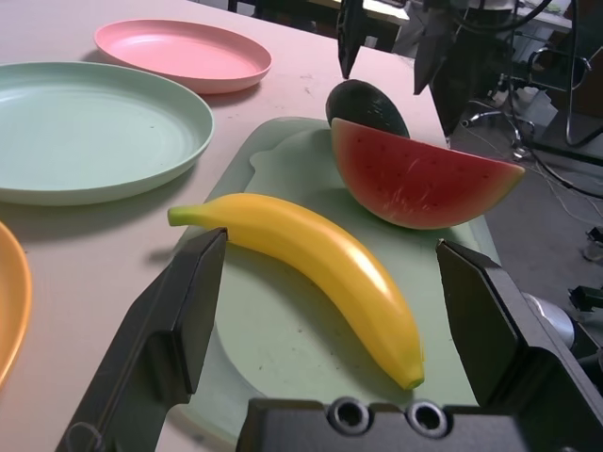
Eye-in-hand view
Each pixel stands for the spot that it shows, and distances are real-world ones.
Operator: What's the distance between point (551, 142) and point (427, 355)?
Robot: Approximately 3286 mm.
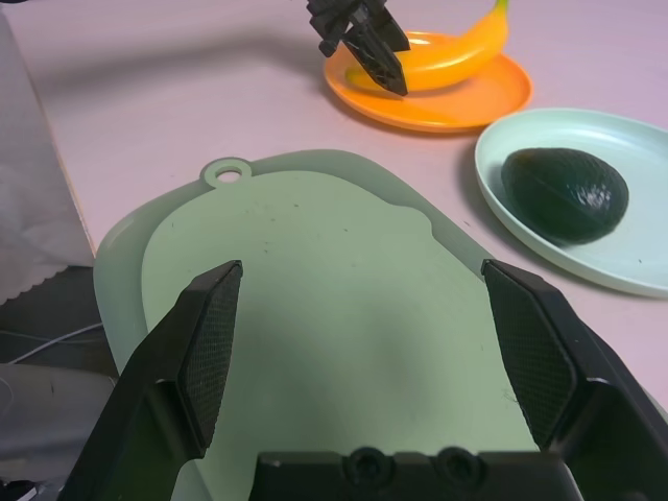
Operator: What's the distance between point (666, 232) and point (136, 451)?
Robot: Approximately 344 mm.
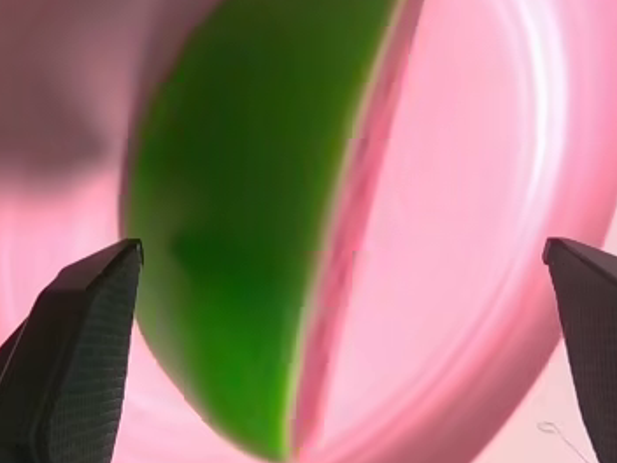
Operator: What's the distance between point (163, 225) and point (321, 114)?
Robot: Approximately 39 mm.
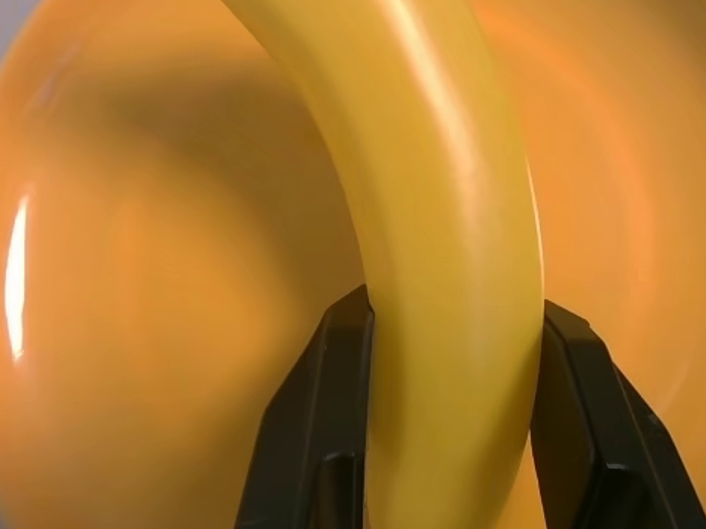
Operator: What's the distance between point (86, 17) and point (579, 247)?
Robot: Approximately 139 mm.
